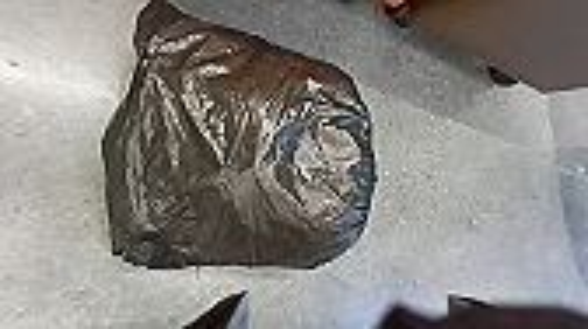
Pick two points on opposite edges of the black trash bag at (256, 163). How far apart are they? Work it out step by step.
Actual size: about 28.3 cm
Endpoints: (112, 122), (368, 195)
Size in pixels = sqrt((368 - 112)^2 + (195 - 122)^2) = 266 px
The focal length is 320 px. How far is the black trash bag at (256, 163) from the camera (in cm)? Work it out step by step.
Depth = focal length * actual size / size in pixels = 320 * 28.3 / 266 = 34.0 cm
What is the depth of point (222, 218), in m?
0.352
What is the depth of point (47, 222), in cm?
38.1
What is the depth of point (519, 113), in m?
1.085
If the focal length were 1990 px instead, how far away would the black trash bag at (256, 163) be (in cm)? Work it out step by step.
Depth = focal length * actual size / size in pixels = 1990 * 28.3 / 266 = 211.7 cm
